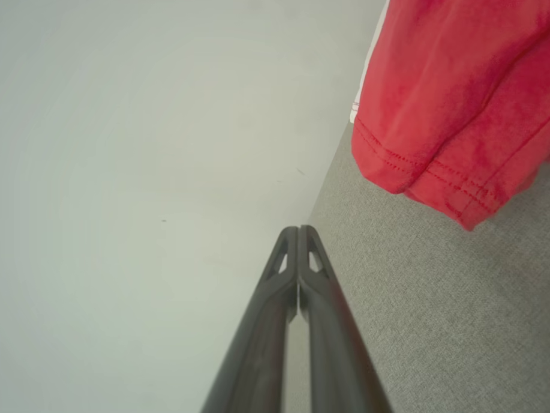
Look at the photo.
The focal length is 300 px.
From the lens, the spot at pixel (426, 226) is about 19.9 cm away.
In this image, the depth of the spot at pixel (304, 23) is roughly 49.0 cm.
Measured from the camera, the spot at pixel (480, 349) is 13.9 cm away.
Looking at the spot at pixel (152, 228) and the spot at pixel (480, 231), what sits nearer the lens is the spot at pixel (480, 231).
